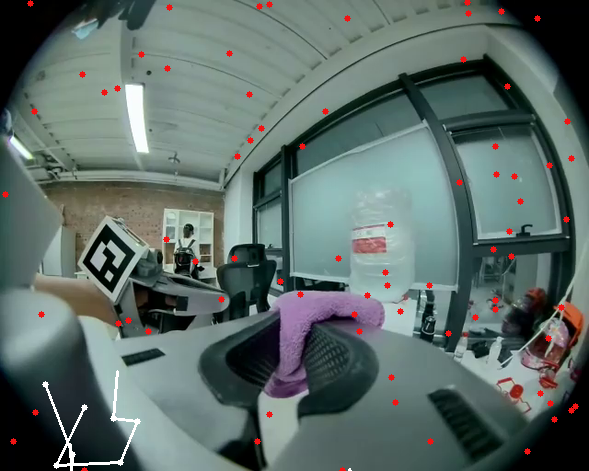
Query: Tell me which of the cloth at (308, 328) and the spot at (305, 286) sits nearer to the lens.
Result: cloth at (308, 328)
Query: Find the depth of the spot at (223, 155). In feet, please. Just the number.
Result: 7.4
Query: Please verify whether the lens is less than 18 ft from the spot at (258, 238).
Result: Yes
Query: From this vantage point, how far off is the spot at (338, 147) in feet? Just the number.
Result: 4.3
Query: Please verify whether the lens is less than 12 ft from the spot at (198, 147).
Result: Yes
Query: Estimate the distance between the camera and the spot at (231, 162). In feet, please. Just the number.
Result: 8.2
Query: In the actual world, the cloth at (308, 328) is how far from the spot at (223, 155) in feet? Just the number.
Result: 10.1
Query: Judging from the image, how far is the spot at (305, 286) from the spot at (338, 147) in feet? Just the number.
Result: 5.5
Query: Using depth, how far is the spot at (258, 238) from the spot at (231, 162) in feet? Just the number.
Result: 5.7
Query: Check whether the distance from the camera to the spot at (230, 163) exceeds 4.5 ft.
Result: Yes
